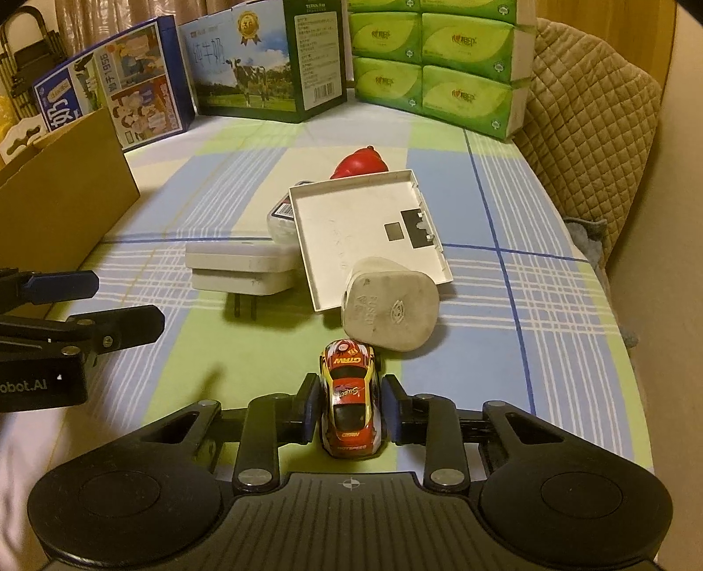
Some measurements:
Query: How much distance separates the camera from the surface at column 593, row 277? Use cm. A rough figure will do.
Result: 21
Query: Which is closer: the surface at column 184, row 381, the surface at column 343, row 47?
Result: surface at column 184, row 381
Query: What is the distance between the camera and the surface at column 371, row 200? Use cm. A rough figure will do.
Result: 21
